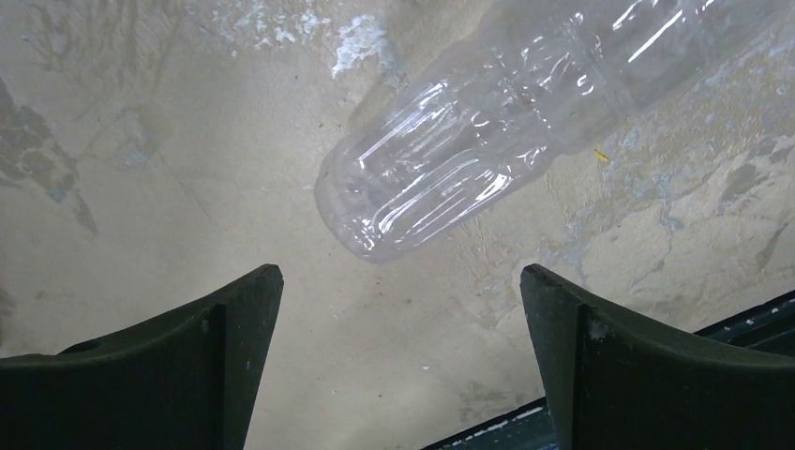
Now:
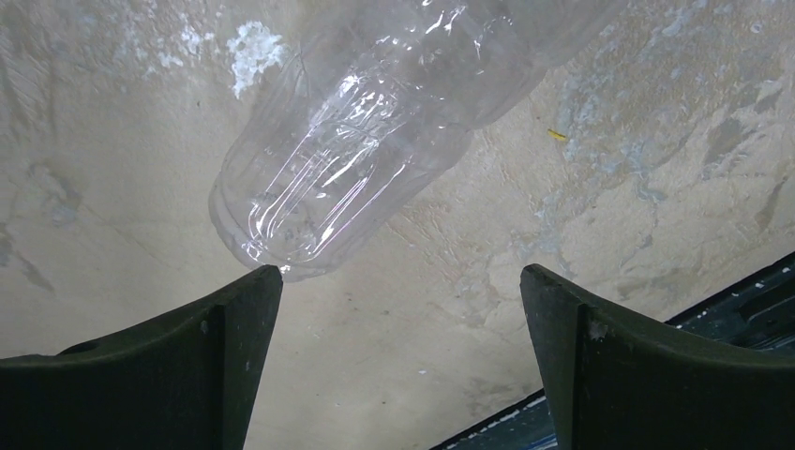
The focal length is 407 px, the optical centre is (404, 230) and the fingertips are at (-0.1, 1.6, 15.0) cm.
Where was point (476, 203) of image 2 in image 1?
[517, 207]
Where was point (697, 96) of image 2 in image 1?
[724, 140]
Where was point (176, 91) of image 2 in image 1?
[280, 63]
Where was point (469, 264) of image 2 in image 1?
[496, 264]
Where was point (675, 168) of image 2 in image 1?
[695, 201]
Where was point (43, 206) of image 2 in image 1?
[119, 149]
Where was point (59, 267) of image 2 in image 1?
[111, 211]
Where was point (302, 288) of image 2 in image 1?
[337, 265]
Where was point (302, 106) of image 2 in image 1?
[389, 95]
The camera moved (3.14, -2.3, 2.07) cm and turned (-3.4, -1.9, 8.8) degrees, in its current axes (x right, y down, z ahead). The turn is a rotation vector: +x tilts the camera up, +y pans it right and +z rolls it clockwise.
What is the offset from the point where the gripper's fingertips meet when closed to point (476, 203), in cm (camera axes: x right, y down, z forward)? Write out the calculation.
Match in image 1: (517, 207)
Lens distortion: small
With the camera's turn undone = (517, 207) rotated by (3.4, 1.9, -8.8) degrees = (526, 164)
Disparity in x = 526 - 476 = 50 px
Pixels from centre = 526 - 404 = 122 px
Depth = (focal length * move right - pixels from centre * move ahead) / disparity = (407 * 3.14 - 122 * 2.07) / 50 = (1277.98 - 252.54) / 50 = 1025.44 / 50 = 20.5 cm
Right of the camera = (x - centre x) * depth / focal length = (476 - 404) * 20.5 / 407 = 3.6 cm
Down from the camera = (y - centre y) * depth / focal length = (203 - 230) * 20.5 / 407 = -1.4 cm
From the fingertips = (right, down, depth) - fingertips = (3.6, -1.4, 20.5) - (-0.1, 1.6, 15.0) = (3.7, -3.0, 5.5) cm
Between the fingers? no
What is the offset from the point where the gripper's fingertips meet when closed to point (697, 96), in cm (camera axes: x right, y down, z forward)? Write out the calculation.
Match in image 1: (724, 140)
Lens distortion: small
With the camera's turn undone = (724, 140) rotated by (3.4, 1.9, -8.8) degrees = (732, 60)
Disparity in y = 60 - 96 = -36 px
Pixels from centre = 60 - 230 = -170 px
Depth = (focal length * move down - pixels from centre * move ahead) / disparity = (407 * (-2.3) - (-170) * 2.07) / (-36) = (-936.1 - (-351.9)) / (-36) = -584.2 / (-36) = 16.2 cm
Right of the camera ≈ 11.9 cm
Down from the camera ≈ -5.4 cm
From the fingertips = (right, down, depth) - fingertips = (11.9, -5.4, 16.2) - (-0.1, 1.6, 15.0) = (12.0, -7.0, 1.2) cm
Between the fingers? no
